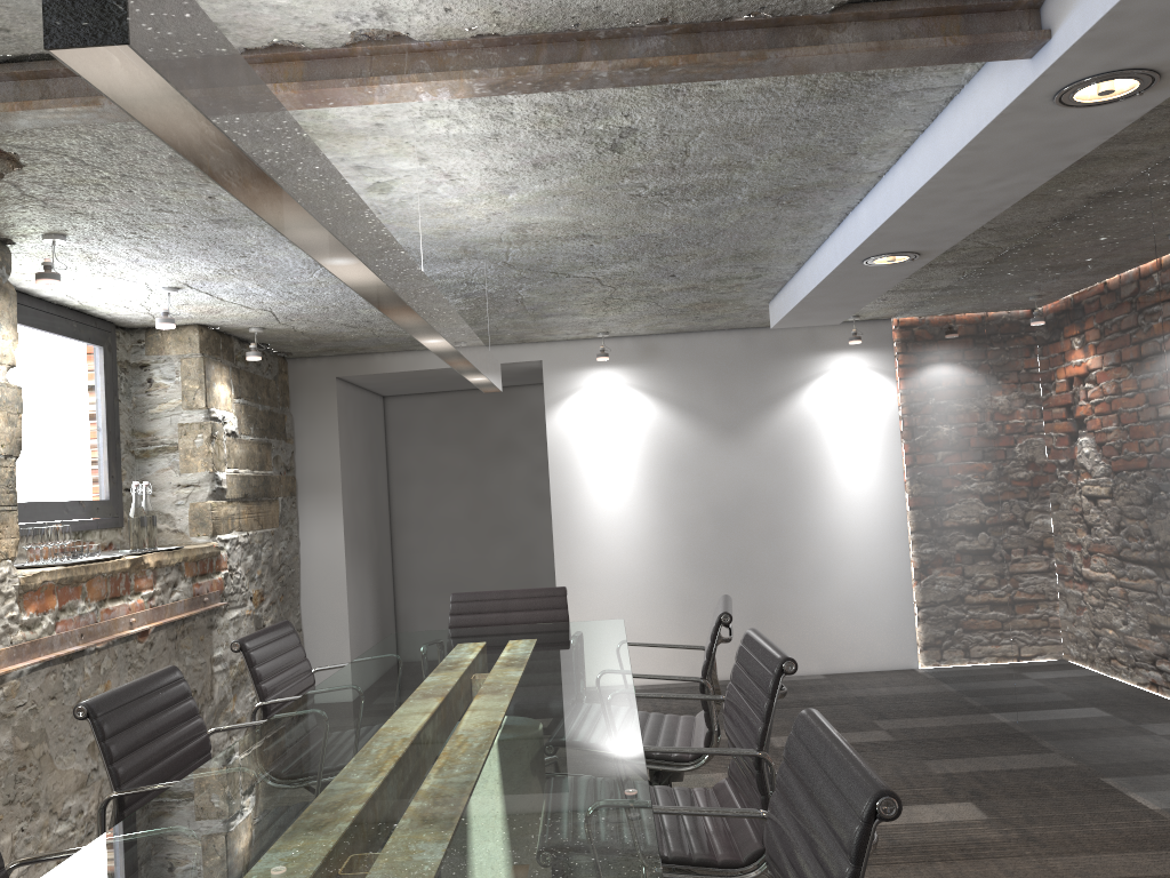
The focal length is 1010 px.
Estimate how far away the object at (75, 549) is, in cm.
388.0
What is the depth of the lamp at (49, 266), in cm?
326.9
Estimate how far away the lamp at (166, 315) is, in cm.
414.0
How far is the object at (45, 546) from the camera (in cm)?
366.6
